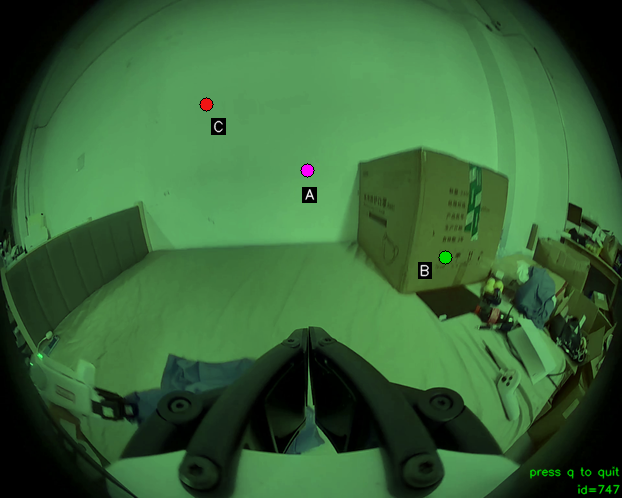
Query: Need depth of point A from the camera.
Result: About 98.8 centimetres.
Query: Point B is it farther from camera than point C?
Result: No.
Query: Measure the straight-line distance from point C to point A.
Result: About 78.3 centimetres.
